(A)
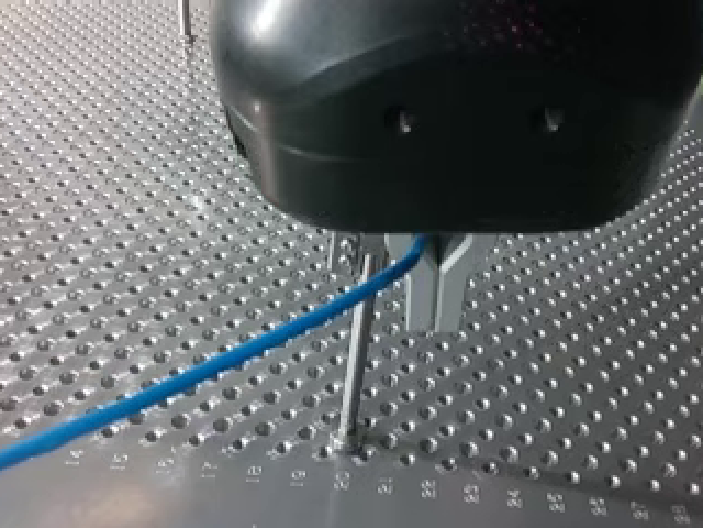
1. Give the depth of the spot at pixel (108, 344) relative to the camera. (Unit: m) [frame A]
0.358 metres
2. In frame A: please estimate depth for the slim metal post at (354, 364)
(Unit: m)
0.288 metres
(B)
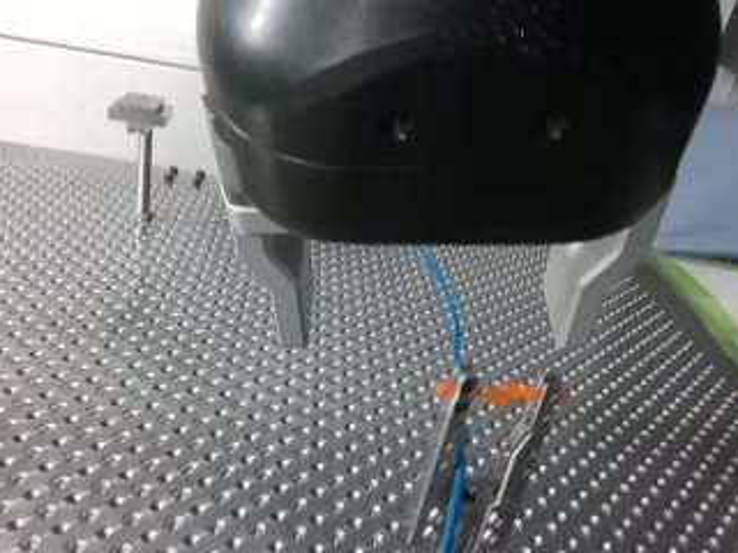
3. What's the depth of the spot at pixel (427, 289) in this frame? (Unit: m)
0.642 metres
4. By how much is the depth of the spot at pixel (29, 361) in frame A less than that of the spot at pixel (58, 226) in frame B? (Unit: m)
0.275 metres
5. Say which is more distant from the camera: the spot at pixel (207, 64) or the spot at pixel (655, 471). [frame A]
the spot at pixel (207, 64)
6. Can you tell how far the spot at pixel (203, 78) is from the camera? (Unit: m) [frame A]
0.633 metres
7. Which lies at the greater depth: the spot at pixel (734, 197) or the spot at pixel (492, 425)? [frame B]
the spot at pixel (734, 197)
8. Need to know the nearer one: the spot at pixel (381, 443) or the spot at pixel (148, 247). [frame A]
the spot at pixel (381, 443)
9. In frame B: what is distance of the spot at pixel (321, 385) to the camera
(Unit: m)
0.472 metres
